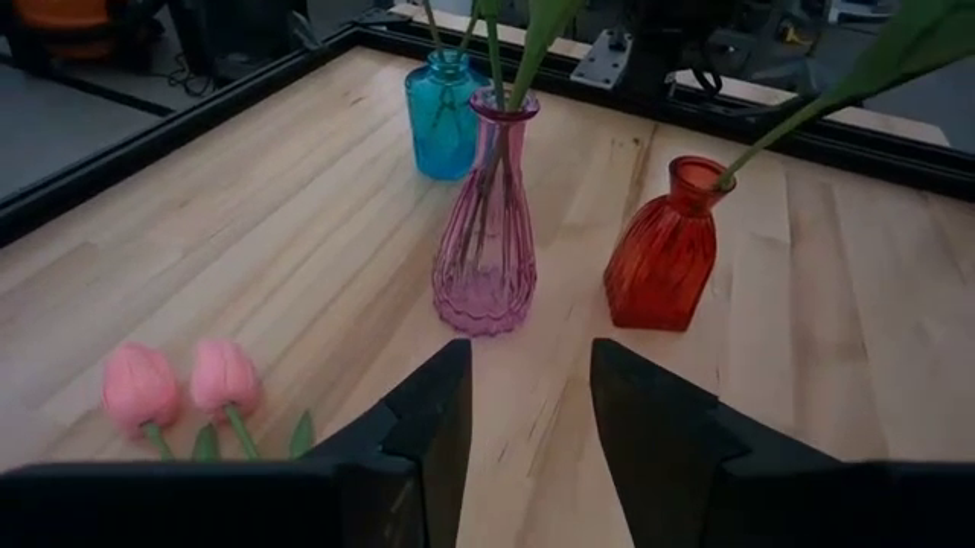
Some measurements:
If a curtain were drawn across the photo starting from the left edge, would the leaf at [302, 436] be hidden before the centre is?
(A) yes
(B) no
(A) yes
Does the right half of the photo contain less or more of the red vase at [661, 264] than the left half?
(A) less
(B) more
(B) more
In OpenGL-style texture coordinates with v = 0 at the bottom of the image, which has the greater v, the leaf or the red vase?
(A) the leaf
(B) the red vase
(B) the red vase
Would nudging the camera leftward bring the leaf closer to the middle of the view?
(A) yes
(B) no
(A) yes
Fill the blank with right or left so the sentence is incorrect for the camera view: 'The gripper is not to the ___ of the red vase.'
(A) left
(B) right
(A) left
